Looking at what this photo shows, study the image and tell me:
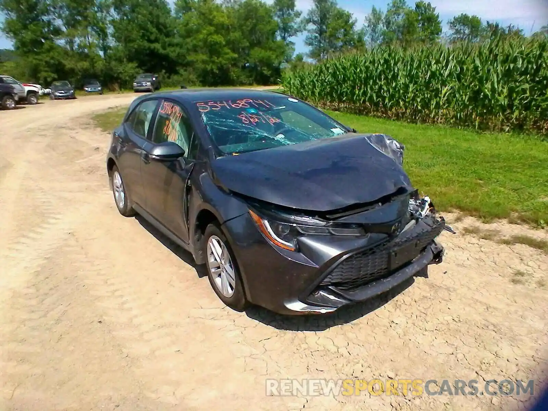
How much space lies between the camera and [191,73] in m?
51.9

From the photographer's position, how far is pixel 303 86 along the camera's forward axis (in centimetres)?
1911

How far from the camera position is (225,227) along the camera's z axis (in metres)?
3.20

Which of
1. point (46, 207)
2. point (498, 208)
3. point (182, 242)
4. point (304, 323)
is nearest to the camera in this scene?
point (304, 323)

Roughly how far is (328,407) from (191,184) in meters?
2.04

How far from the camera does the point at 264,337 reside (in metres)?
3.17

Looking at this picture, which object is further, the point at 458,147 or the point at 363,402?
the point at 458,147

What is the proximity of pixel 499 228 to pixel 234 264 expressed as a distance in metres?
3.12

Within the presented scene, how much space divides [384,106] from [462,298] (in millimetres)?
11611

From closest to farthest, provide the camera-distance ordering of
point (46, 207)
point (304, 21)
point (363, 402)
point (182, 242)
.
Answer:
1. point (363, 402)
2. point (182, 242)
3. point (46, 207)
4. point (304, 21)

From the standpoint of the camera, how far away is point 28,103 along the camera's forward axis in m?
27.4

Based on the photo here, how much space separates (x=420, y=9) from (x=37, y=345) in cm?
8835

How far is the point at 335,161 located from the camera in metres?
3.38

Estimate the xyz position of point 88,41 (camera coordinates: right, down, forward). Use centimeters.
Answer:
(-2040, -1803, 4828)

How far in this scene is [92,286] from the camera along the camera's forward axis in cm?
402

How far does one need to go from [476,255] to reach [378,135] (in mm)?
1518

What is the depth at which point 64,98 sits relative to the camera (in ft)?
106

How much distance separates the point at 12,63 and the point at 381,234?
170ft

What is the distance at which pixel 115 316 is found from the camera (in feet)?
11.6

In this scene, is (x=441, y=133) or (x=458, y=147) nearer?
(x=458, y=147)

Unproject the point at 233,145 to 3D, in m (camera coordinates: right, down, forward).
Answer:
(-0.35, -0.52, 3.78)

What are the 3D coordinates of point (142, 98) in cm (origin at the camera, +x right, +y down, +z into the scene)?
(-160, -130, 534)

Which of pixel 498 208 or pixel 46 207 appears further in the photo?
pixel 46 207
